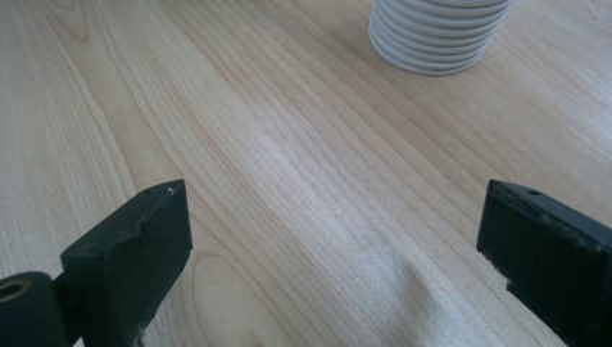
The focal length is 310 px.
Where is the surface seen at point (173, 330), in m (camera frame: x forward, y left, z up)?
(0.117, 0.049, -0.059)

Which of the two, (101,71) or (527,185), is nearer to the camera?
(527,185)

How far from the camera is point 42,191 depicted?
0.15m

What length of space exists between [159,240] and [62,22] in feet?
0.73

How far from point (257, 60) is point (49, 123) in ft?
0.39

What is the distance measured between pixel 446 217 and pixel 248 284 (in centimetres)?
9.0

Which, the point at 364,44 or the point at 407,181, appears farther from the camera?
the point at 364,44

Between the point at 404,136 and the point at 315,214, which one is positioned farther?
the point at 404,136

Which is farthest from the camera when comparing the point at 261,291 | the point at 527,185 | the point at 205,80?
the point at 205,80

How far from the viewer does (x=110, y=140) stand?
0.16m

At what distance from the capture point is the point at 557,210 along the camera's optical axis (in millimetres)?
70

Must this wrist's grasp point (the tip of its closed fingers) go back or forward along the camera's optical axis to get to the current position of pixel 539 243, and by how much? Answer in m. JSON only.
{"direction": "back", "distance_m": 0.041}

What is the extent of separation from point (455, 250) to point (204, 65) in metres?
0.17

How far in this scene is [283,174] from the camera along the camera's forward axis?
5.91 inches

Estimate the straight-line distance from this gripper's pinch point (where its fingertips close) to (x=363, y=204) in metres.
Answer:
0.04

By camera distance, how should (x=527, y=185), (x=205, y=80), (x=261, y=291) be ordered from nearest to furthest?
1. (x=261, y=291)
2. (x=527, y=185)
3. (x=205, y=80)

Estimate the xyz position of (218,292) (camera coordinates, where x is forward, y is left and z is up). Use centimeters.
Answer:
(12.4, 3.4, -4.7)

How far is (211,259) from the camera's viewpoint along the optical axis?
13.0 centimetres

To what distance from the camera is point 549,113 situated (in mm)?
167

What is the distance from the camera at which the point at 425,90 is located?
0.18 m

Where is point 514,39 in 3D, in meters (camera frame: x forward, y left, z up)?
(0.198, -0.134, 0.086)

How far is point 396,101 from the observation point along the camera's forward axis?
6.77 inches

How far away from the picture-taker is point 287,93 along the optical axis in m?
0.18

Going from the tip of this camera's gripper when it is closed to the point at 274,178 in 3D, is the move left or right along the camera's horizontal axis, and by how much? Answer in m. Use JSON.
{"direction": "left", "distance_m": 0.023}

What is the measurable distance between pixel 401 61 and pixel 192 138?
0.12 m

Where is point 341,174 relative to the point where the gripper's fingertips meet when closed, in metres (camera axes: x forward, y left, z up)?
(0.037, -0.008, 0.008)

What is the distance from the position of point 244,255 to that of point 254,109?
0.08m
